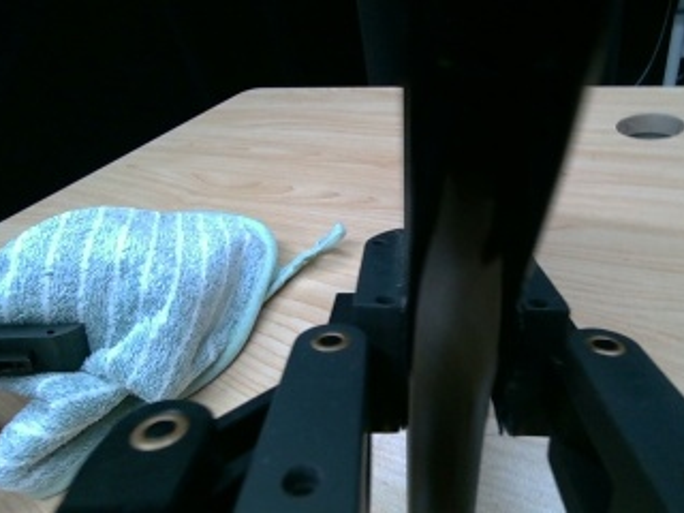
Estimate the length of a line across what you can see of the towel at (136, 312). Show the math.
True size ≈ 10.7 cm
Edges: (64, 212), (194, 392)
Apparent size = sqrt((194 - 64)^2 + (392 - 212)^2) = 222 px
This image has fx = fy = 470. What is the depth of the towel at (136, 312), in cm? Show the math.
Depth = focal length * true size / apparent size = 470 * 10.7 / 222 = 22.7 cm
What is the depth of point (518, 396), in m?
0.082
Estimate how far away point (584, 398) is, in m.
0.065
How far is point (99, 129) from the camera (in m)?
1.041
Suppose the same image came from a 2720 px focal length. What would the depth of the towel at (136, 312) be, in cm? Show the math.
Depth = focal length * true size / apparent size = 2720 * 10.7 / 222 = 131.1 cm
